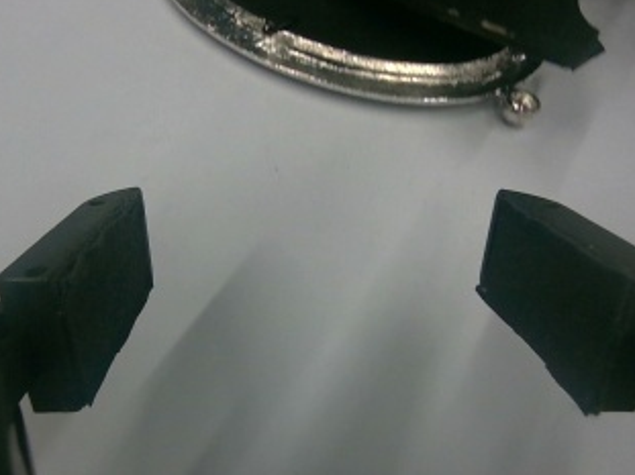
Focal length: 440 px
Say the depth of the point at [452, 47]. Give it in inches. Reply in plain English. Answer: Measured from the camera, the point at [452, 47] is 6.5in away.
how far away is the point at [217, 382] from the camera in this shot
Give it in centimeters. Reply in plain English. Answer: The point at [217, 382] lies at roughly 10.9cm from the camera.
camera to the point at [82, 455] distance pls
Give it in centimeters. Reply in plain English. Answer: Looking through the camera, the point at [82, 455] is about 9.8cm away.
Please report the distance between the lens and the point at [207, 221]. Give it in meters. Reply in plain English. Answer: Seen from the camera, the point at [207, 221] lies at a depth of 0.132m.
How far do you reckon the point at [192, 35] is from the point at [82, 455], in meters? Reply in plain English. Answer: The vector from the point at [192, 35] to the point at [82, 455] has a length of 0.151m.
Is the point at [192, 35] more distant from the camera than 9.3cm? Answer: yes
